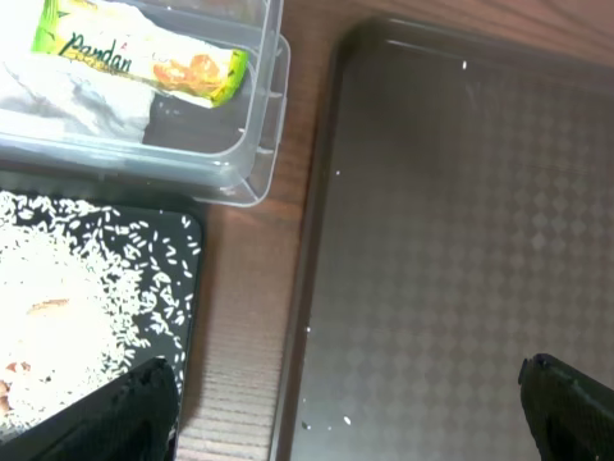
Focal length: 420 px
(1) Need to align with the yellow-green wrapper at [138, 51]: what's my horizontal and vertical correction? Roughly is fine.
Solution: Move the gripper 15 centimeters to the left and 6 centimeters up.
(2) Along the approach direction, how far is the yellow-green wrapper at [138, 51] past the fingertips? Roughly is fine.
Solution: About 25 centimeters.
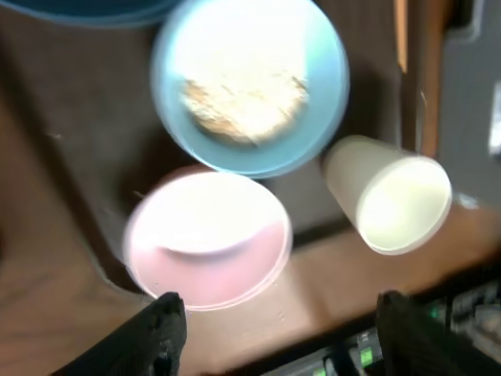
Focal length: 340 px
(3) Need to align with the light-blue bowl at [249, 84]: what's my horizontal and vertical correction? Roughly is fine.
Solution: Move the gripper 2 centimeters to the left and 3 centimeters up.
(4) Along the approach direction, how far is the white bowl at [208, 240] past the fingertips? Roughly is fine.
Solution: About 18 centimeters.
